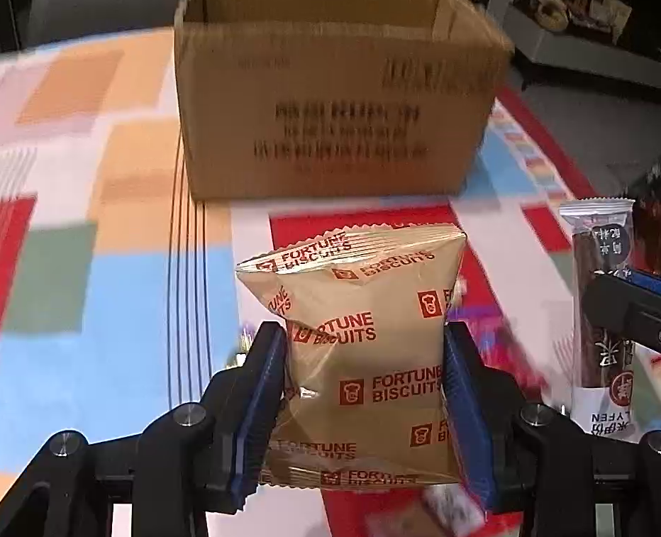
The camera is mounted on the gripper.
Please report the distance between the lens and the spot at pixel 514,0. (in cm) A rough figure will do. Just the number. 199
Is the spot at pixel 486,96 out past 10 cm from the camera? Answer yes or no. yes
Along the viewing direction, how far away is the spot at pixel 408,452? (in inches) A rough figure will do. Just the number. 4
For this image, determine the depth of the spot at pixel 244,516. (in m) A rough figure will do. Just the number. 0.21
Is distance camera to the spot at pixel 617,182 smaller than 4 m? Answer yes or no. yes
